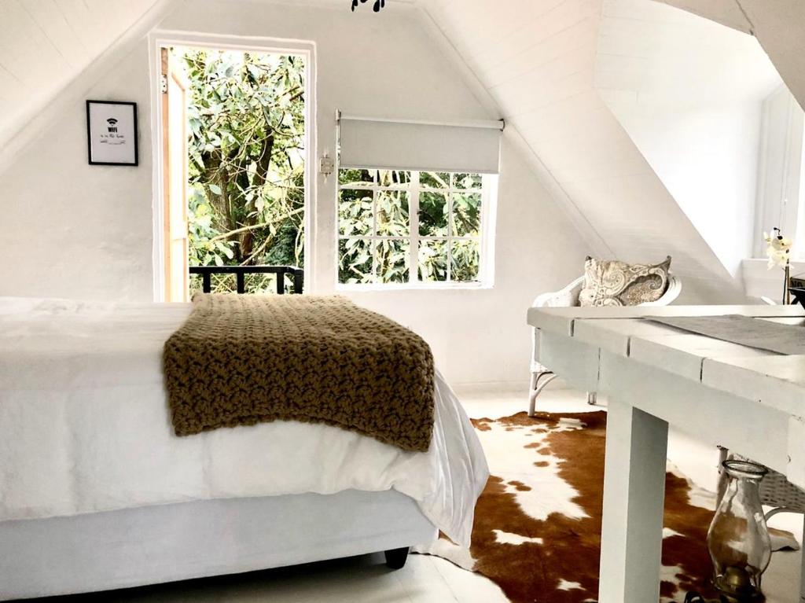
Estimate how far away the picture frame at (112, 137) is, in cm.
381.4
